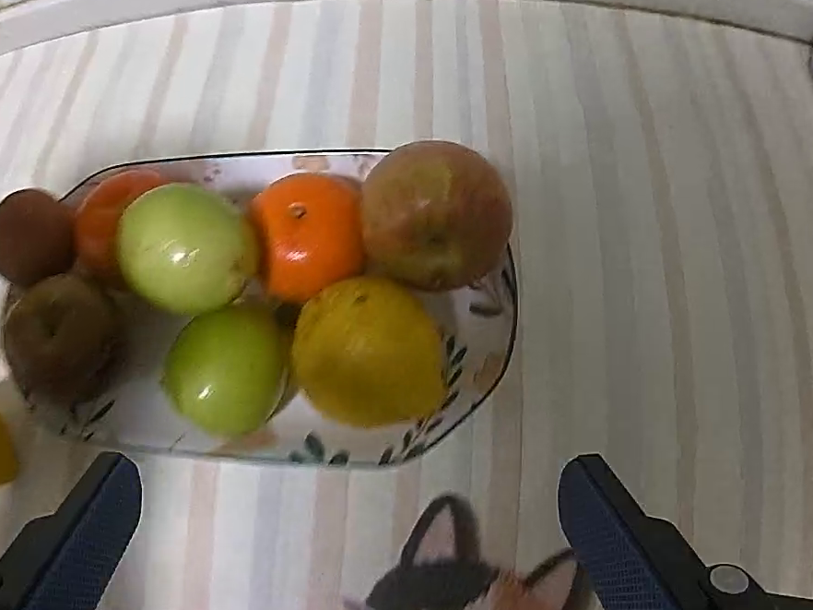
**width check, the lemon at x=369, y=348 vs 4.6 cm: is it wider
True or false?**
true

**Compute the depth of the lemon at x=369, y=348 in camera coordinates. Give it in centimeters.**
~21.9 cm

